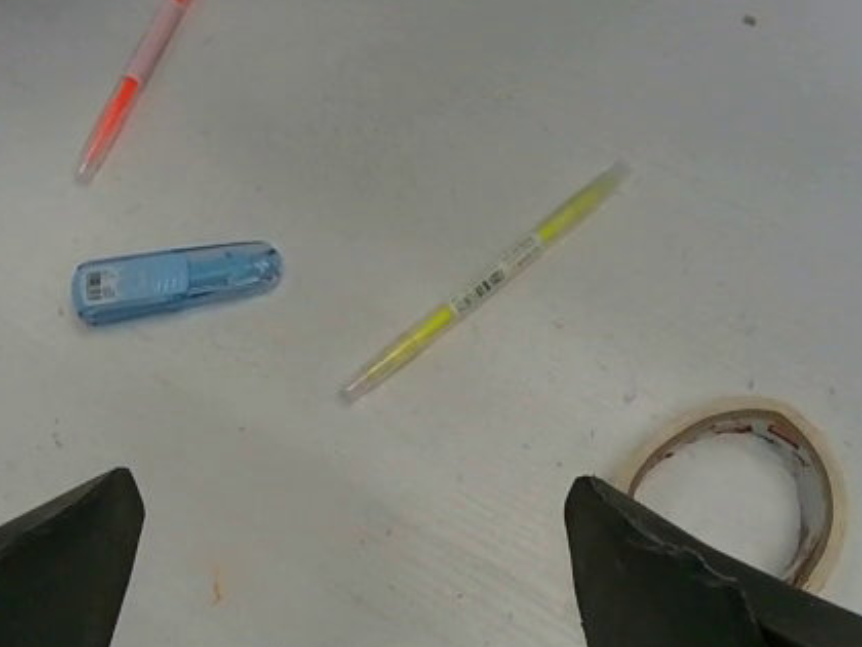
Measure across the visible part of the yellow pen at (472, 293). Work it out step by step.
Physical size ≈ 15.8 cm
Opposite edges: (342, 398), (627, 169)
Apparent size = √((627 − 342)² + (398 − 169)²) = 366 px
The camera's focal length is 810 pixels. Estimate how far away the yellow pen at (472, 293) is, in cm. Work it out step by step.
Distance = focal length × physical size ÷ apparent size = 810 × 15.8 ÷ 366 = 35.0 cm
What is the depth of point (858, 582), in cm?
28.4
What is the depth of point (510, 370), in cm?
31.8
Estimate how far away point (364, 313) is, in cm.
33.0
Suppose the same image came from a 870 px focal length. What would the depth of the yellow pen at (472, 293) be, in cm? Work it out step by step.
Distance = focal length × physical size ÷ apparent size = 870 × 15.8 ÷ 366 = 37.6 cm
